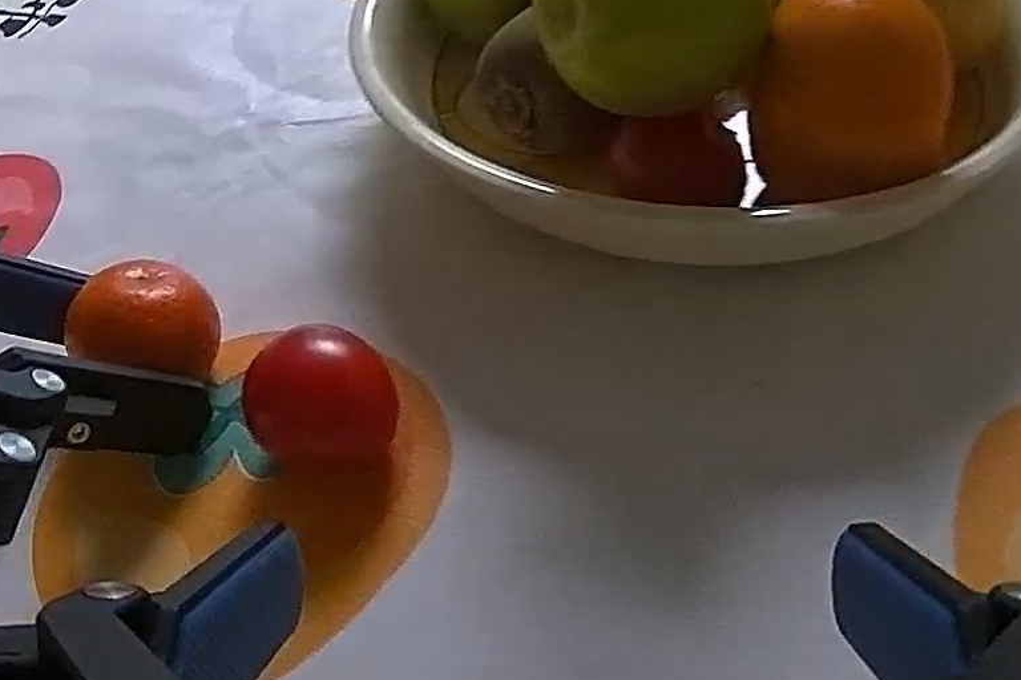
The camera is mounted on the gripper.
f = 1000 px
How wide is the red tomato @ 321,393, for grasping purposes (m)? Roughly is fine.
It measures about 0.03 m.
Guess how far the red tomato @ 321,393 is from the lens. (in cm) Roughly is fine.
Roughly 19 cm.
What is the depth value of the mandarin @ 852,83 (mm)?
Depth: 202 mm.
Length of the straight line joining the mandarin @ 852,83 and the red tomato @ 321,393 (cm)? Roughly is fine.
That's roughly 13 cm.
